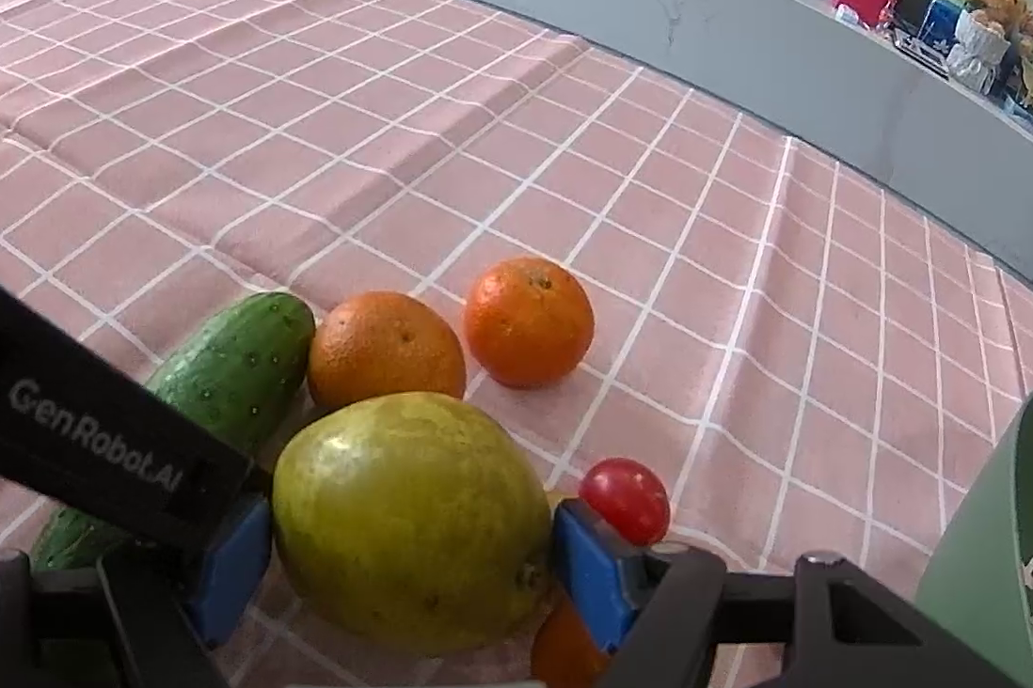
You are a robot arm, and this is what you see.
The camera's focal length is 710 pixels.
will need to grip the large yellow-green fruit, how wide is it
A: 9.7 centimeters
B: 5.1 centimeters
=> B
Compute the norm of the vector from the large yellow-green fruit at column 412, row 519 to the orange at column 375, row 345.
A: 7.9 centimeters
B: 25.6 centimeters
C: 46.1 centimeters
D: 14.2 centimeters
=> A
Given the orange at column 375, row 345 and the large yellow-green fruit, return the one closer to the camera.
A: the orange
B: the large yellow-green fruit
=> B
